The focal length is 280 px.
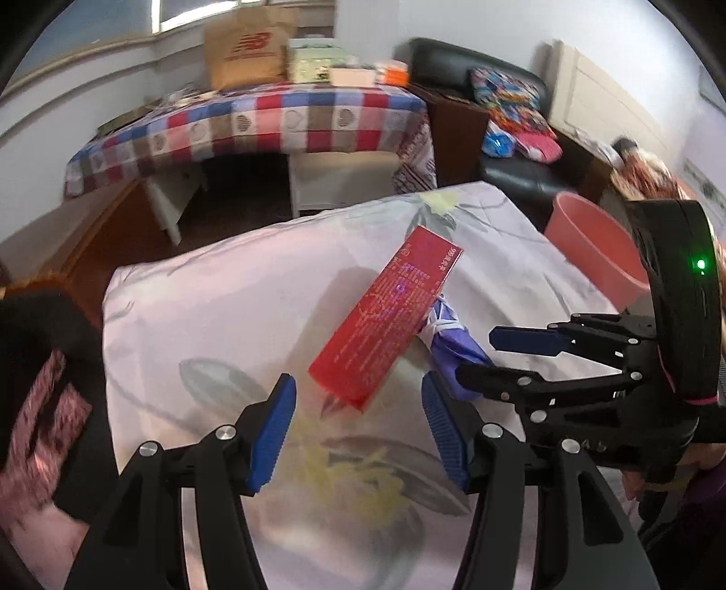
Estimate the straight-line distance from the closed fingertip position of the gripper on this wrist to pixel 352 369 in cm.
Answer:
3.7

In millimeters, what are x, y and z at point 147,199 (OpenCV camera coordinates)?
(-284, -145, 270)

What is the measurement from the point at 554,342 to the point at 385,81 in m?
1.129

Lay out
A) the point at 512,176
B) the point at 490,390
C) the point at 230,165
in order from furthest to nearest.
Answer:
the point at 230,165 > the point at 512,176 > the point at 490,390

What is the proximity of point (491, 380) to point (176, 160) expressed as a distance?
0.998 m

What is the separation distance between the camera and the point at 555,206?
0.336 metres

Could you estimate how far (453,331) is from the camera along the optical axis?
19.4 centimetres

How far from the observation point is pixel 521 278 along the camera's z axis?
0.868 feet

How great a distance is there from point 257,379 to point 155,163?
36.62 inches

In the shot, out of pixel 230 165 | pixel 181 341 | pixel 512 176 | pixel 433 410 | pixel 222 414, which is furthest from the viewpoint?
pixel 230 165

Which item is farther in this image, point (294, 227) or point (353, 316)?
point (294, 227)

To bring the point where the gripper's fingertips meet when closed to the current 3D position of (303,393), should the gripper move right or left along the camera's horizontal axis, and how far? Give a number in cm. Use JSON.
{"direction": "left", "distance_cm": 3.9}

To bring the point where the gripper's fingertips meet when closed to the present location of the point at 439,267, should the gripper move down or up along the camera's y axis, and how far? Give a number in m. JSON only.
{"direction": "up", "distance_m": 0.064}

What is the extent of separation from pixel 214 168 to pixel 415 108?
1.051m

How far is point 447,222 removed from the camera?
11.48 inches

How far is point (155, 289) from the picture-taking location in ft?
0.683

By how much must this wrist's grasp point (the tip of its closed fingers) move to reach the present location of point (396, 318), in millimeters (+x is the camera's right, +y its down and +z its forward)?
(24, -28, 50)

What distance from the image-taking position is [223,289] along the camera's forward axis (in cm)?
22.3

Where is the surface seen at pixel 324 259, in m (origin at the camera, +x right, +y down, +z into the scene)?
(-0.033, -0.044, 0.251)

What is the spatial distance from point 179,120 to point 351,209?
0.771 m

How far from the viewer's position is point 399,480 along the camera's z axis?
151 mm

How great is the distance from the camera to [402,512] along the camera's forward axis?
0.138 m

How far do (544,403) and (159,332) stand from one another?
269 millimetres

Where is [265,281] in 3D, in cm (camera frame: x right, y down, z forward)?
(-8.2, -2.4, 23.2)

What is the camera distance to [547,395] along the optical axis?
0.332 ft

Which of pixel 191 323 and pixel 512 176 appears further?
pixel 512 176

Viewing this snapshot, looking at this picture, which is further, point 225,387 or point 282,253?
point 282,253
